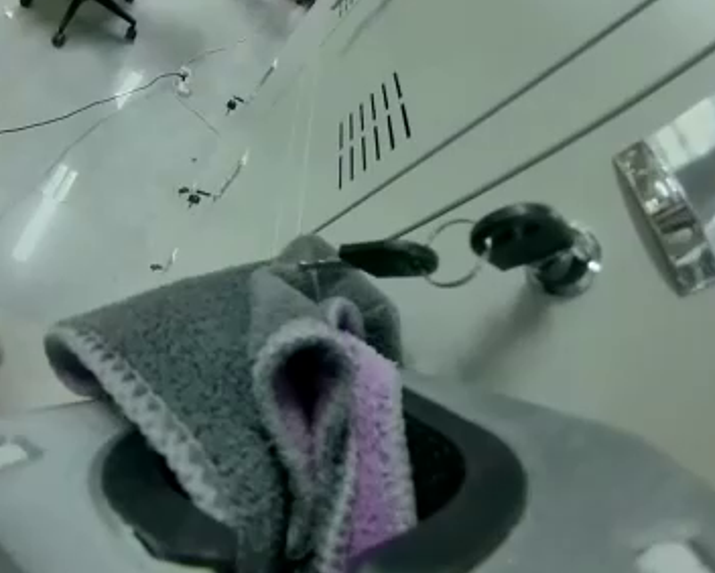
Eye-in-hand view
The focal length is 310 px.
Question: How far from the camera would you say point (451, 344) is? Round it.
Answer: ~10 centimeters

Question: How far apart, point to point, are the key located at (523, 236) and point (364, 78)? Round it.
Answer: ~20 centimeters

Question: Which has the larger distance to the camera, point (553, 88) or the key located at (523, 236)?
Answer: Point (553, 88)

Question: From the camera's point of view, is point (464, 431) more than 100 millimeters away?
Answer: No

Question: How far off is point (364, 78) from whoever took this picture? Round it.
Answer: ~20 centimeters

